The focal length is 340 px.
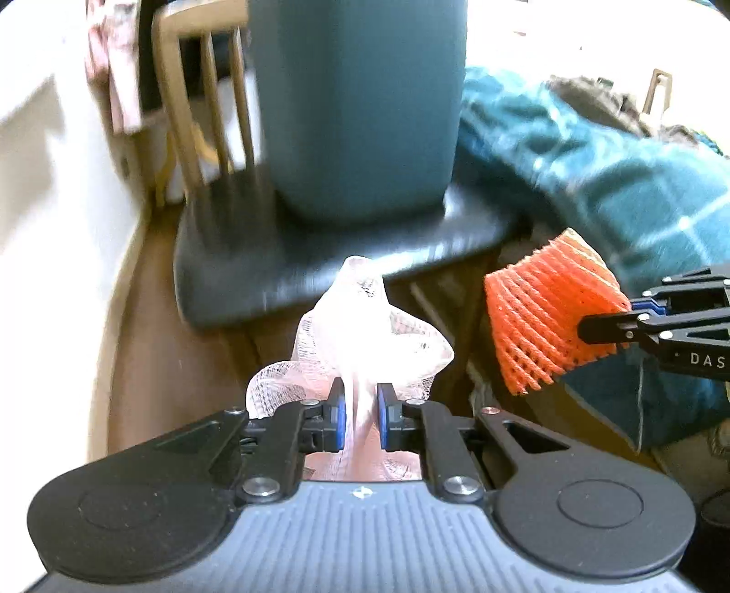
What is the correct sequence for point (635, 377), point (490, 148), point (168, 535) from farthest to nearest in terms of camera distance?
point (490, 148)
point (635, 377)
point (168, 535)

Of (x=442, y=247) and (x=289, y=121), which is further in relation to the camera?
(x=442, y=247)

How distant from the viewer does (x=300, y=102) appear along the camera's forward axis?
0.27 metres

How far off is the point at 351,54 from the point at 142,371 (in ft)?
2.79

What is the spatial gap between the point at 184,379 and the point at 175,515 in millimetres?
821

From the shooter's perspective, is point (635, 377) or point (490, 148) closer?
point (635, 377)

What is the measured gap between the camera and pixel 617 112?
1.411ft

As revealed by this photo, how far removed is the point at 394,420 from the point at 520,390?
132mm

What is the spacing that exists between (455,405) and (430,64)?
0.67 metres

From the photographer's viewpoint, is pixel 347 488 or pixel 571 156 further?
pixel 571 156

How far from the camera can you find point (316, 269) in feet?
1.13

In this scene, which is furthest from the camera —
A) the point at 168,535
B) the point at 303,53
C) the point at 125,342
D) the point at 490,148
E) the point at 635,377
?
the point at 125,342

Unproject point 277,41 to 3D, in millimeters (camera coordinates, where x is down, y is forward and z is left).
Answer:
(-231, 226, 74)

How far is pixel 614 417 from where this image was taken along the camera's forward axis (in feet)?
1.17

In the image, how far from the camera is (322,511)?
0.06 metres

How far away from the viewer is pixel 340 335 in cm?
16.1

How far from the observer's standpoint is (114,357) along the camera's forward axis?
29.97 inches

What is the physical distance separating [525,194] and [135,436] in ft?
2.91

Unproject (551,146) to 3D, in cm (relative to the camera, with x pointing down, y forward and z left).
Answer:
(-21.6, 37.8, -25.9)

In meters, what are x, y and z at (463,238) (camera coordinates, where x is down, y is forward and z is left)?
(-0.078, 0.386, -0.120)

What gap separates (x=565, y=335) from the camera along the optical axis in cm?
18.6

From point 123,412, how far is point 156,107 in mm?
942

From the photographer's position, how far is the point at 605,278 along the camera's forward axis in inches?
6.73
